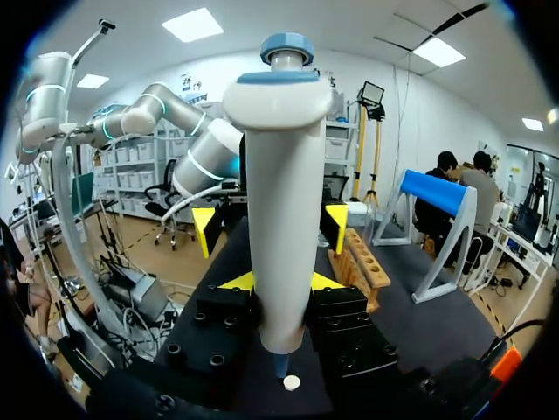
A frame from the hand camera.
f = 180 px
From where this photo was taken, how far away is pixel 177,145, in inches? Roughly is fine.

Around 76in.

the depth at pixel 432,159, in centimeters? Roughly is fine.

The depth is 229cm.

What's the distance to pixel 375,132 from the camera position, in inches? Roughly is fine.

Depth: 88in.

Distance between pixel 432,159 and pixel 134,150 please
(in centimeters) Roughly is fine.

It comes to 479cm.

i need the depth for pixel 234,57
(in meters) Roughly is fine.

The depth is 2.04m.

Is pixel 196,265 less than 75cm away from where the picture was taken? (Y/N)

N.

